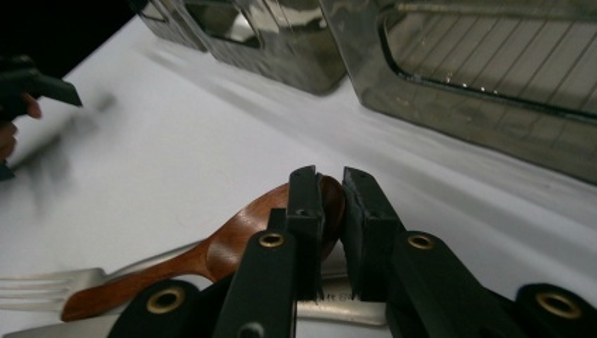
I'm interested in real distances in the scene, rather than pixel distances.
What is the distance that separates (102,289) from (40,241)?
0.13m

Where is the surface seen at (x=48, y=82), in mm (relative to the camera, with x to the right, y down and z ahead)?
(-246, -85, 299)

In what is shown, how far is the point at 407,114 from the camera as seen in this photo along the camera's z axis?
0.14 metres

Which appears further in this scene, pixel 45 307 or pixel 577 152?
pixel 45 307

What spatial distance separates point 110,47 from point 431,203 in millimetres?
530

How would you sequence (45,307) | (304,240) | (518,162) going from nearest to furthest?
(304,240) → (518,162) → (45,307)

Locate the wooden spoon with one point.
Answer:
(233, 247)

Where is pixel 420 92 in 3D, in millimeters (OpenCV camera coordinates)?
(49, -31, 122)

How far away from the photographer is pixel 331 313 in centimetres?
11.0

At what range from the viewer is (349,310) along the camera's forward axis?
0.351 ft

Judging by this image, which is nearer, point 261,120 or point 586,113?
point 586,113

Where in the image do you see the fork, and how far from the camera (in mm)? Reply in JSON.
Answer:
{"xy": [35, 289], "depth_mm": 199}

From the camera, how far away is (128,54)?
408 mm

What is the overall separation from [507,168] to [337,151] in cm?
7.3

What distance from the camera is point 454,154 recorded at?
0.416ft

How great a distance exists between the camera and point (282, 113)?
0.19 m

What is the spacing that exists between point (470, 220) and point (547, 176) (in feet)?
0.10

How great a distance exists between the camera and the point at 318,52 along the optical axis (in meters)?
0.17

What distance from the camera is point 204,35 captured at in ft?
0.78
